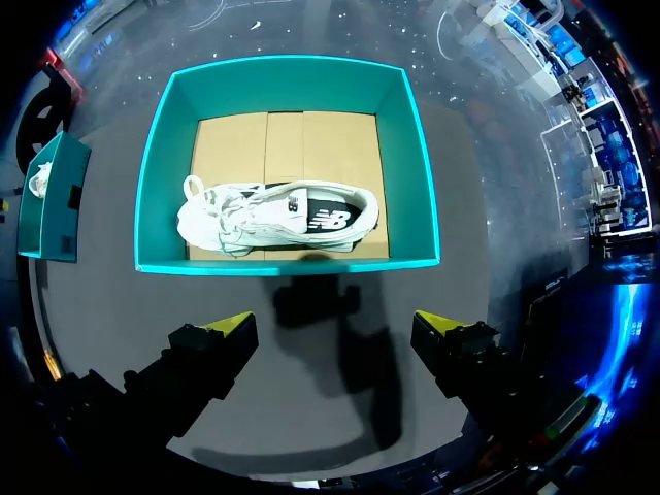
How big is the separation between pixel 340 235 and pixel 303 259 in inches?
4.87

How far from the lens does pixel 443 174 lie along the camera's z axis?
1.357 feet

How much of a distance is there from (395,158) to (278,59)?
23.8 centimetres

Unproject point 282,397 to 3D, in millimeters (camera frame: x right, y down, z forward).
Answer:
(-94, 297, 322)

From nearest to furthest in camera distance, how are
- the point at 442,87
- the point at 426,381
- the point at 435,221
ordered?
the point at 435,221, the point at 426,381, the point at 442,87

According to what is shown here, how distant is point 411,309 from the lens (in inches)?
14.82

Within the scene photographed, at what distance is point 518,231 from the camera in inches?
55.02

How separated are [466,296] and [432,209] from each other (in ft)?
0.934

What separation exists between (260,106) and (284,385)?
0.507 metres

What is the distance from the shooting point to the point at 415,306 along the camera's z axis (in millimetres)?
378

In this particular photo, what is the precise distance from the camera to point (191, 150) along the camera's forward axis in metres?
0.316

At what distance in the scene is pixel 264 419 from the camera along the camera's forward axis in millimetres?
309

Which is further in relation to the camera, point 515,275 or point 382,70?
point 515,275

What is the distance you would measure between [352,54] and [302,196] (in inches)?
42.28

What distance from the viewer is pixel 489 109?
56.60 inches

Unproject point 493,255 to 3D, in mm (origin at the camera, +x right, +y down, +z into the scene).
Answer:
(1208, 126, 1315)

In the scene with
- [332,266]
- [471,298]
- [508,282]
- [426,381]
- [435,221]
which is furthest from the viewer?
[508,282]

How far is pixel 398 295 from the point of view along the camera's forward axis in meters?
0.374

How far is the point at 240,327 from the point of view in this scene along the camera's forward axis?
0.089 m

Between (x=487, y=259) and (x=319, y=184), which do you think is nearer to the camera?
(x=319, y=184)

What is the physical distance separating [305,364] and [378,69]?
0.501m

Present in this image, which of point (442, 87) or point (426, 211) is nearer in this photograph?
point (426, 211)

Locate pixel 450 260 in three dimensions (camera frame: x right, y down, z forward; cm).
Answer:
(24.0, 4.5, 39.9)
